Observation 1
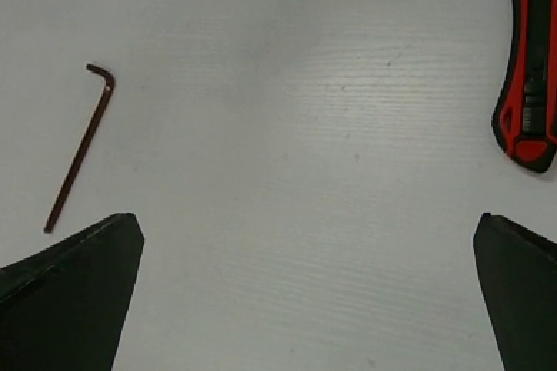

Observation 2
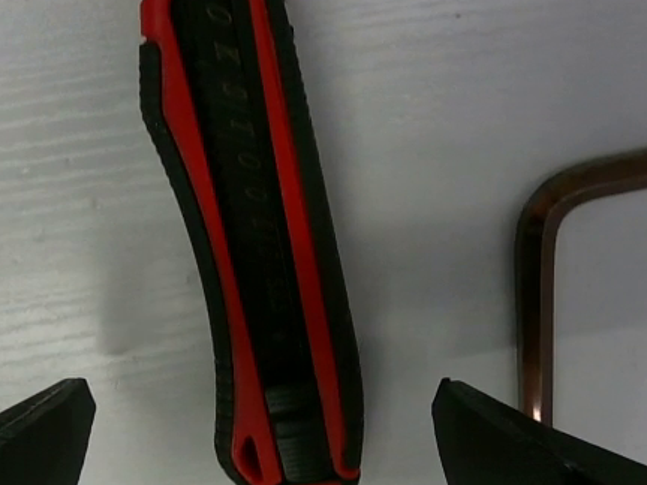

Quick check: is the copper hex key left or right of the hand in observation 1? left
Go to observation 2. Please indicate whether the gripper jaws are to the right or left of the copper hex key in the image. left
